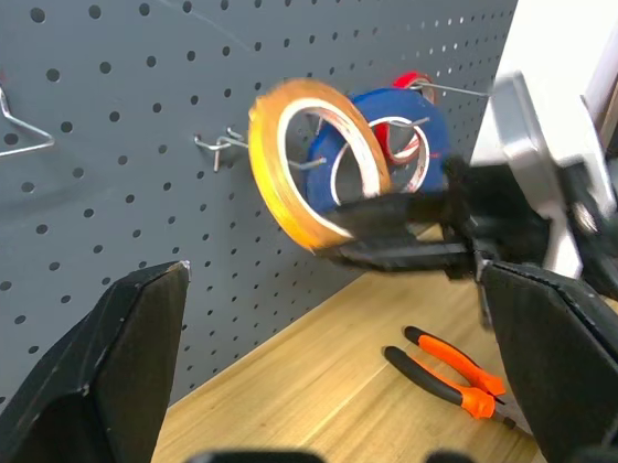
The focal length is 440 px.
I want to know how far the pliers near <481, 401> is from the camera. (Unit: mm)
Approx. 365mm

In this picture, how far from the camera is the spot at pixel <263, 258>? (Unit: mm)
Approx. 373mm

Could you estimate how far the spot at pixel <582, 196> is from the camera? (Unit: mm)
Approx. 141mm

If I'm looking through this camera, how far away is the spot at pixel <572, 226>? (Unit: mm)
Approx. 162mm

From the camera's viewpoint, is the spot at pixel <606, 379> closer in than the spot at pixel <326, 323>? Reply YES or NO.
YES

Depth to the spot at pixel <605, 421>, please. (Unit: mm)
Approx. 66mm

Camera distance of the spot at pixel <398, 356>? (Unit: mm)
Approx. 404mm

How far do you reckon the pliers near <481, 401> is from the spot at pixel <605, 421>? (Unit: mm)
Approx. 336mm

